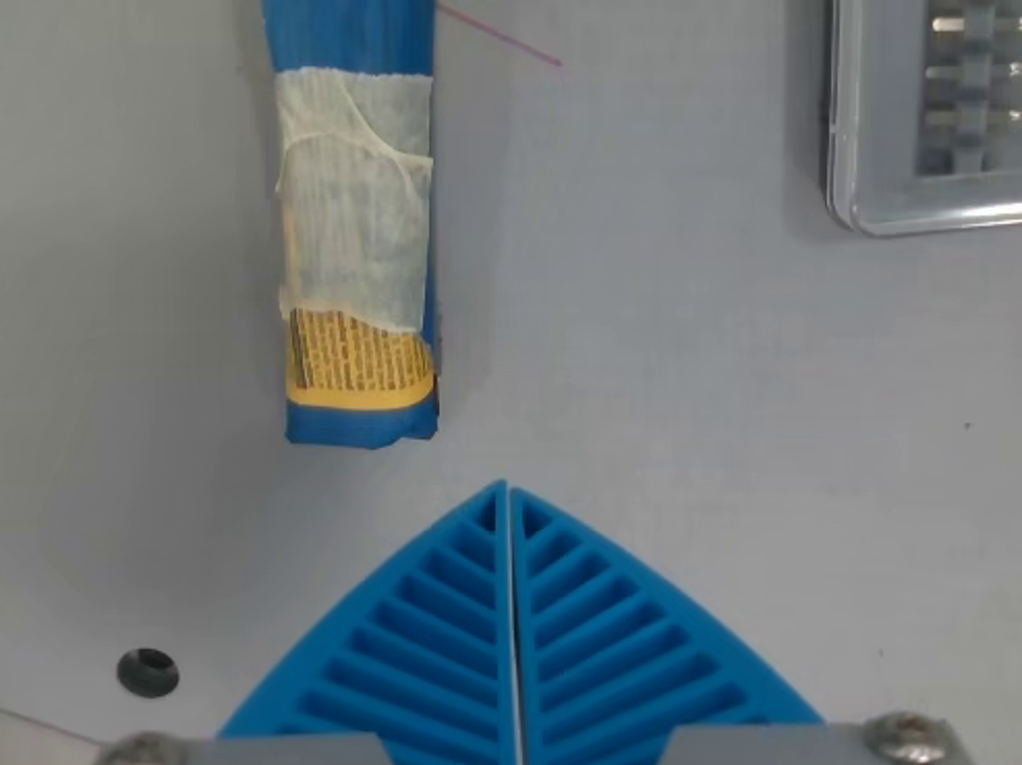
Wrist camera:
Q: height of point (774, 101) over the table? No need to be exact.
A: 0 centimeters
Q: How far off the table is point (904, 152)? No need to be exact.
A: 2 centimeters
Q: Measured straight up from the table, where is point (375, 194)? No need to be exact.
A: 3 centimeters
